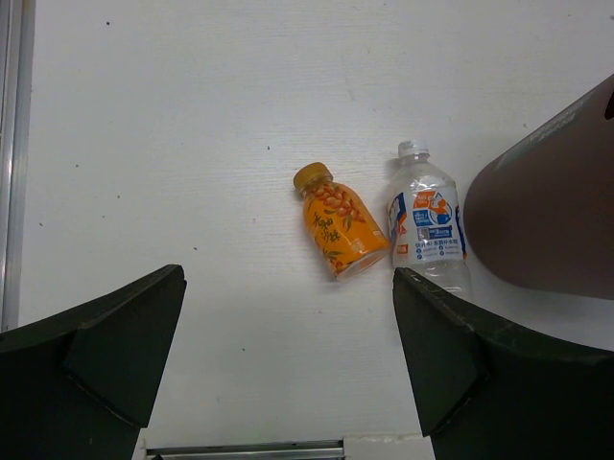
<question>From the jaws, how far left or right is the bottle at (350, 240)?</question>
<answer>5.1 cm right</answer>
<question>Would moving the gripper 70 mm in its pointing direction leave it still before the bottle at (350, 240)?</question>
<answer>Yes</answer>
